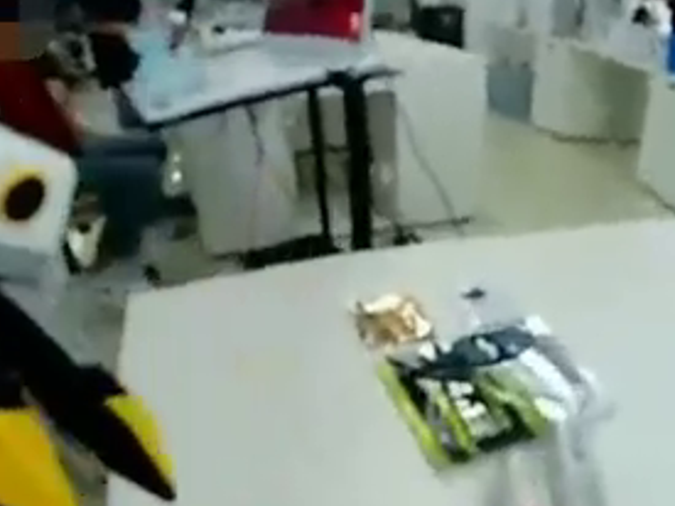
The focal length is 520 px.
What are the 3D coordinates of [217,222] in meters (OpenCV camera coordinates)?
(-0.456, -0.126, 1.937)

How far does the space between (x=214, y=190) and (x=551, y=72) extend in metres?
2.627

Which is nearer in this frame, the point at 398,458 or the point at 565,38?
the point at 398,458

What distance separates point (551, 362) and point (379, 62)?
14.63 inches

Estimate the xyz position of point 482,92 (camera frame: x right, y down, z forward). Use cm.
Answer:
(58.5, -67.5, 197.8)

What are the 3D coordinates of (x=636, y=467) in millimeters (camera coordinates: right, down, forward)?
(210, 135, 287)

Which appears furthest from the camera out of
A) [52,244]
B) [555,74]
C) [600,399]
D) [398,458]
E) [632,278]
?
[555,74]

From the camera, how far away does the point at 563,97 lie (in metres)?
3.233

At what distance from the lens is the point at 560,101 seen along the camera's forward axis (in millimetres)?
3257

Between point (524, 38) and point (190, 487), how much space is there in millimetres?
4232

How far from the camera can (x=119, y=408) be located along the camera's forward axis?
185 millimetres

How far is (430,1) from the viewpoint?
4.125 metres

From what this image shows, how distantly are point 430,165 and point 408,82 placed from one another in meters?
0.377

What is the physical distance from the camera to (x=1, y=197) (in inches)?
6.93

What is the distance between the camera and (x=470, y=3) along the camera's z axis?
3.934m

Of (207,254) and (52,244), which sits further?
(207,254)

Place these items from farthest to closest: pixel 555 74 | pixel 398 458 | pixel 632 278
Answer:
pixel 555 74, pixel 632 278, pixel 398 458

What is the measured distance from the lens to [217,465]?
30.8 cm

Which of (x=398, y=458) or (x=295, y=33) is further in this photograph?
(x=295, y=33)

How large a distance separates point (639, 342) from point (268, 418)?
33.1 cm

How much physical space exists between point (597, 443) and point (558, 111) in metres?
3.494

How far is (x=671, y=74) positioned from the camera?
2254mm

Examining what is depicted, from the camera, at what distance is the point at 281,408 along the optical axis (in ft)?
1.157
